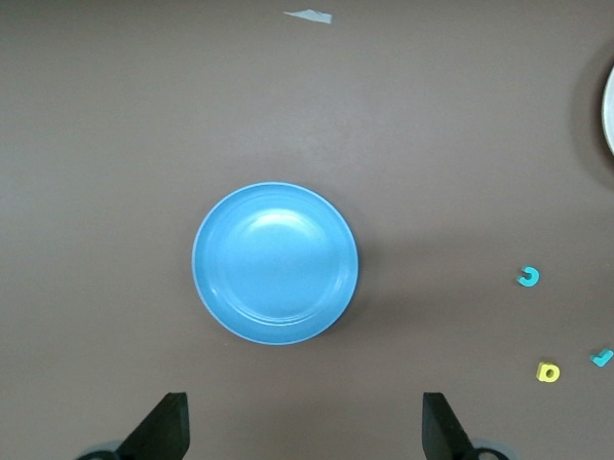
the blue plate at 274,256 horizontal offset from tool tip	0.061 m left.
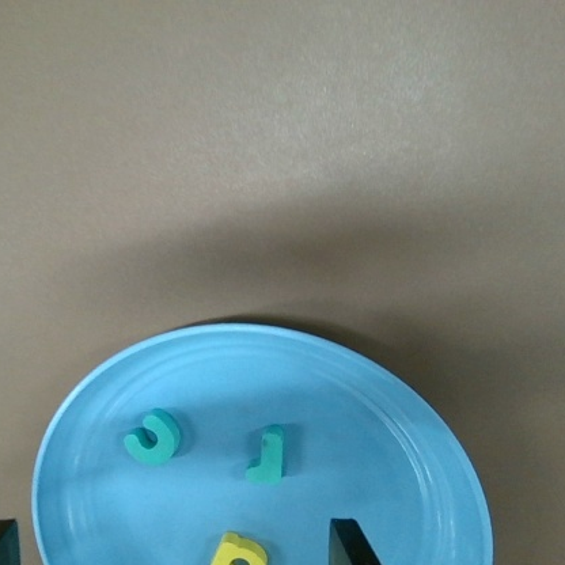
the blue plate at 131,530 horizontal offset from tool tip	0.028 m left.
